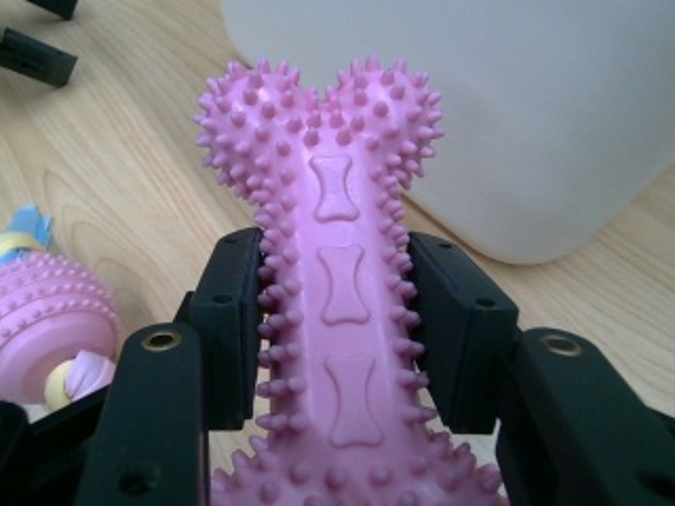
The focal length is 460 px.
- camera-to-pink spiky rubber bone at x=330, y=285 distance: 0.090 m
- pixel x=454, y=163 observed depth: 0.183 m
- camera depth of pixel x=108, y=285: 0.212 m
